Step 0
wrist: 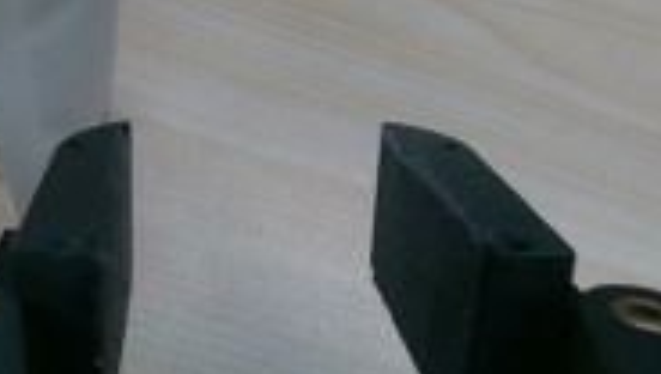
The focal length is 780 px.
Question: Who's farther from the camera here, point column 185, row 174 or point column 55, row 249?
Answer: point column 185, row 174

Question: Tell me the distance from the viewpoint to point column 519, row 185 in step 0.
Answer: approximately 18.6 cm

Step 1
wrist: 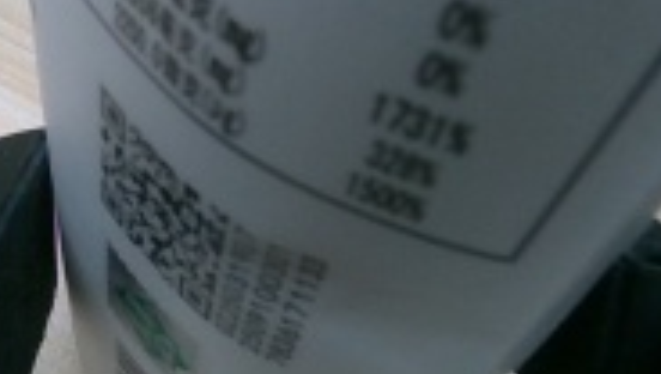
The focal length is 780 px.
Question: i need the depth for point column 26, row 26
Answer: approximately 16.5 cm

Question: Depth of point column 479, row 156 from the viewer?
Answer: approximately 3.9 cm

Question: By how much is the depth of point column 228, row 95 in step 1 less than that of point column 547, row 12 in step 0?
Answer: 17.9 cm

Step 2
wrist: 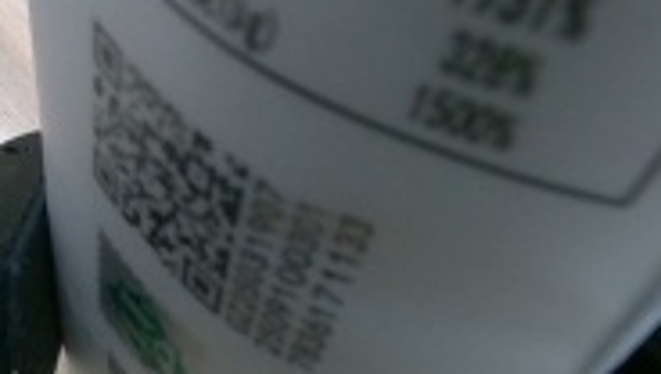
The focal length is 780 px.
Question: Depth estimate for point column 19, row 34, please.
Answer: approximately 19.3 cm

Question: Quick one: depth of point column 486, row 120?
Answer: approximately 4.3 cm

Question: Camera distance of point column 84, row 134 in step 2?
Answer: approximately 5.9 cm

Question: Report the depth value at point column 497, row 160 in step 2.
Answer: approximately 4.5 cm

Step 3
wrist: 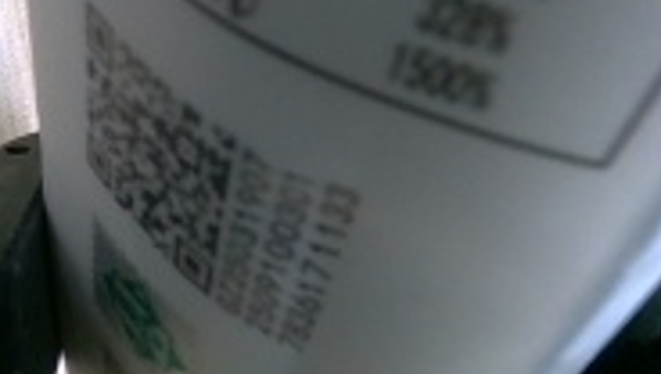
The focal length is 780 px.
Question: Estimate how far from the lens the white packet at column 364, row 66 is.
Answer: approximately 4.5 cm

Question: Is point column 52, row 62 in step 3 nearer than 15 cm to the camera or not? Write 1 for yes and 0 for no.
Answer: 1

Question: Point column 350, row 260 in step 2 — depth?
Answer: approximately 5.3 cm

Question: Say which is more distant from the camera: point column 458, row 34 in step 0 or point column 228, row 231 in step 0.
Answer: point column 458, row 34 in step 0

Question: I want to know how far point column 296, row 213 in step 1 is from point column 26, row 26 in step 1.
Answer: approximately 14.2 cm

